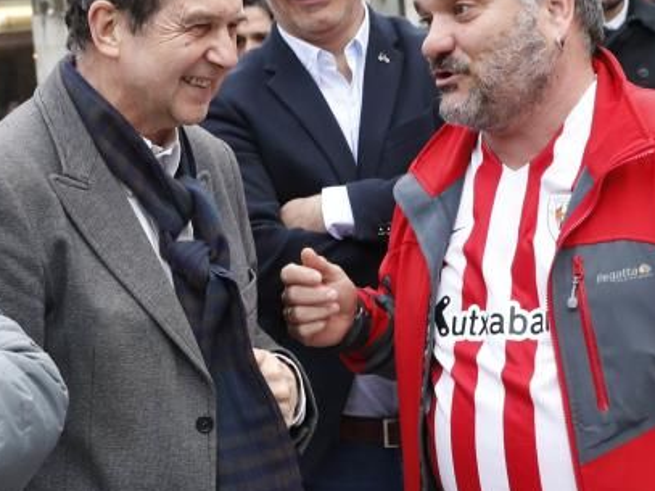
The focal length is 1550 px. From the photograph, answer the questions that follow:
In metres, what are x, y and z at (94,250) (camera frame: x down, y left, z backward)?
(0.01, 0.40, -2.61)

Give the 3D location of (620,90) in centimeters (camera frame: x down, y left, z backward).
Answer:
(-26, -49, -270)

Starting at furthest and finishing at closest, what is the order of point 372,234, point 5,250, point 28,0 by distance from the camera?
1. point 28,0
2. point 372,234
3. point 5,250

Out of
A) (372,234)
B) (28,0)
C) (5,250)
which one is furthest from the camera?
(28,0)

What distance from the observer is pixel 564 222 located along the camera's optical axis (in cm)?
256

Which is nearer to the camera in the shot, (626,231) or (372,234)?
(626,231)

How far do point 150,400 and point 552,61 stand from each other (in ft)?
2.90

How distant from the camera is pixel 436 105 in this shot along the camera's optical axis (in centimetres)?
348

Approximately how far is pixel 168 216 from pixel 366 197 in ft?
2.02

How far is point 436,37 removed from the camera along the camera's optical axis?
2682 mm

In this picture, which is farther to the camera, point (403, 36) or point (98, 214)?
point (403, 36)

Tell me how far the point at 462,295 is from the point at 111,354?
2.01 feet

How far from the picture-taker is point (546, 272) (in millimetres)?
2594

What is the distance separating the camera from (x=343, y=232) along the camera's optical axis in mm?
3266

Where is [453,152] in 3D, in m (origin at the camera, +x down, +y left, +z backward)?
(-0.17, -0.23, -2.86)

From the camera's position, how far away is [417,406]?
279 centimetres

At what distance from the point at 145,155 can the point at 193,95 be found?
0.48 feet

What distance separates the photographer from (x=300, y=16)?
3.41 meters

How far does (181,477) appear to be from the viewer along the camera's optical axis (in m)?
2.61

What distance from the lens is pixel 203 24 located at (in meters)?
2.72

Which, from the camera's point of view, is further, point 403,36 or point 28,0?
point 28,0

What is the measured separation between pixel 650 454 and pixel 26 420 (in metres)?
1.02

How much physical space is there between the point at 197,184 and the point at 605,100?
744 millimetres
